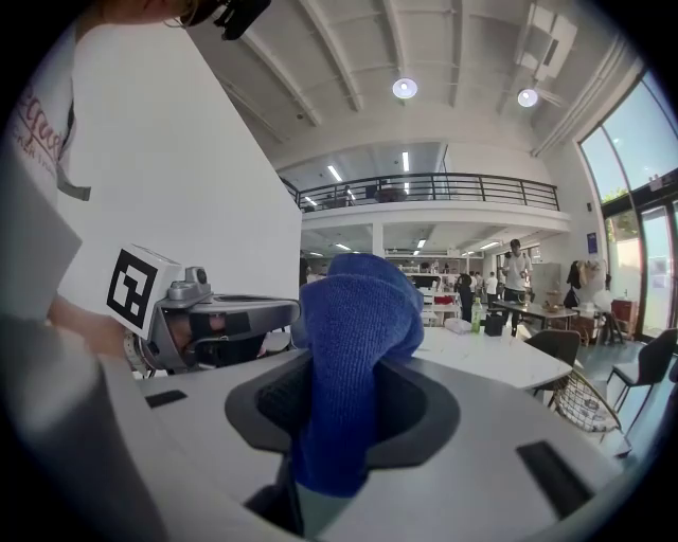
Which of point (x=479, y=223) or point (x=231, y=260) is the shorter distance from the camera?
point (x=231, y=260)

Of point (x=432, y=214) and point (x=238, y=174), which sits deeper in the scene?
point (x=432, y=214)

Next, the distance between point (x=462, y=326) and point (x=461, y=187). Report lengths in m.
3.95

I want to know how far point (x=355, y=173) is from the camera. Report lengths in m.
6.39

Would you say point (x=461, y=187) or point (x=462, y=326) is farther from the camera?
point (x=461, y=187)

How far would I have to move to get from point (x=432, y=214) to point (x=479, y=223) in a straight line? Report lengths in m.
1.15

